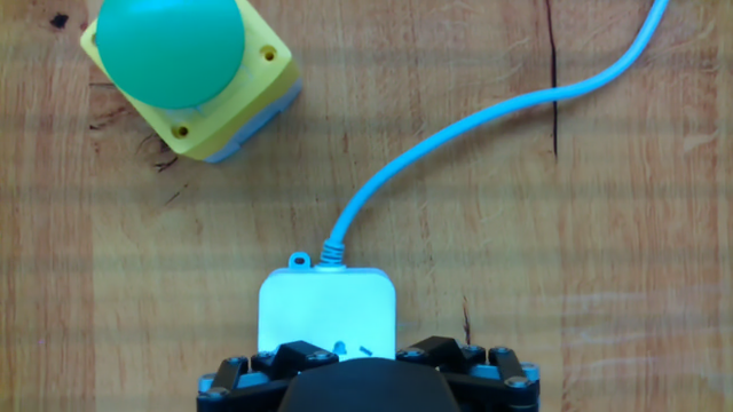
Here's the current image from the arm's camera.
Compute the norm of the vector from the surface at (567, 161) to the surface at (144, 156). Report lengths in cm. 25.0
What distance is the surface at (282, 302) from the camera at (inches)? 10.8
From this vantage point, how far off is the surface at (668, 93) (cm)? 31.9
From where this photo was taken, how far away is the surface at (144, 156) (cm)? 29.8
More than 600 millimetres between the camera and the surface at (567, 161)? No
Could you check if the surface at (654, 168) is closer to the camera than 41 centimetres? Yes
